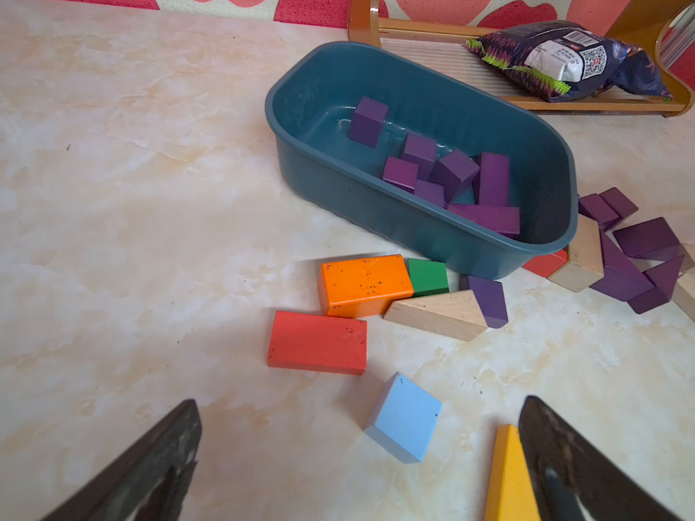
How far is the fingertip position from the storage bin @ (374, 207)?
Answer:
~15.0 cm
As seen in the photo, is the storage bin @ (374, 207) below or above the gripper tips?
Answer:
above
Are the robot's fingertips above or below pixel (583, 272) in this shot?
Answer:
below
